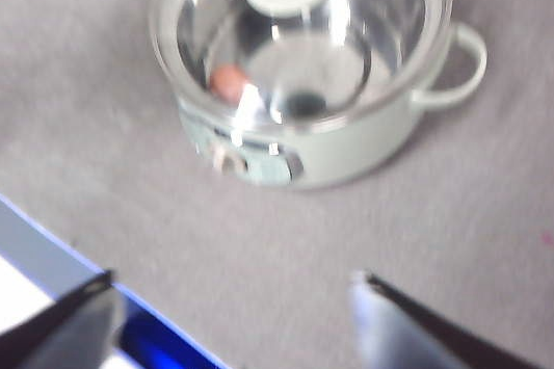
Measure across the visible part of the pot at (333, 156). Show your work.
Actual size ≈ 24.8 cm
Edge pixels: (160, 66), (484, 66)
Size in the image = 484 − 160 = 324 px
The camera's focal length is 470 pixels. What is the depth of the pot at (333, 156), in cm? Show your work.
Depth = focal length × actual size / size in the image = 470 × 24.8 / 324 = 36.0 cm
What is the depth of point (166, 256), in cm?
47.0
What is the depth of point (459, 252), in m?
0.422
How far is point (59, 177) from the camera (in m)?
0.522
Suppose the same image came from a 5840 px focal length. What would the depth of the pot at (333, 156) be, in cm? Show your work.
Depth = focal length × actual size / size in the image = 5840 × 24.8 / 324 = 447.0 cm
